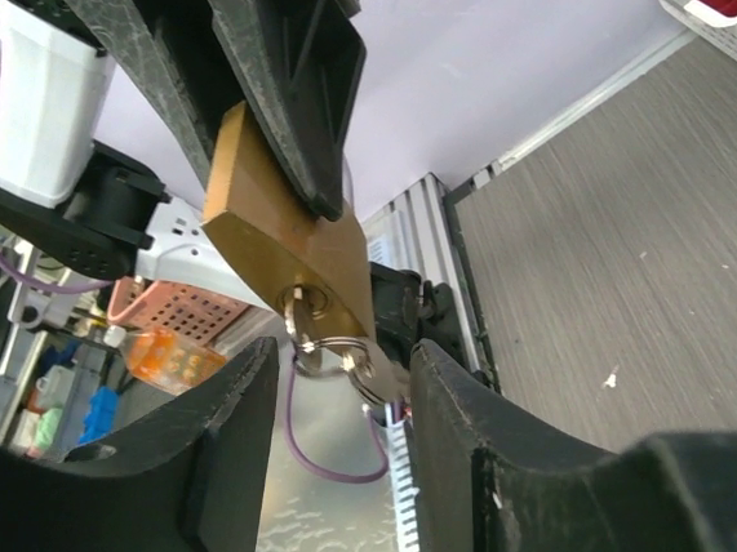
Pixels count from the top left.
Judging from the image, how far is the point at (334, 397) from the point at (608, 334) in mm? No need to be exact. Leave out the unit.
=> 350
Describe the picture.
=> A black gripper holds up a brass-coloured padlock with a key in it and a metal ring attached, while another pair of black gripper fingers is in the foreground and a cluttered workspace is behind.
Give me the range from the camera to the point at (307, 346). I need it in mm. No need to be exact. Leave out the unit.
=> 144
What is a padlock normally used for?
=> Securing things shut
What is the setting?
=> It is an indoor robot workspace with a grey surface, a pale wall and assorted containers in the background.
Give me the direct distance from the point at (151, 128) to the point at (307, 346). I need it in mm. No need to be exact. Leave out the unit.
=> 661
What distance separates the point at (607, 148) from the camera in mm? No need to be exact. Leave out the unit.
=> 602
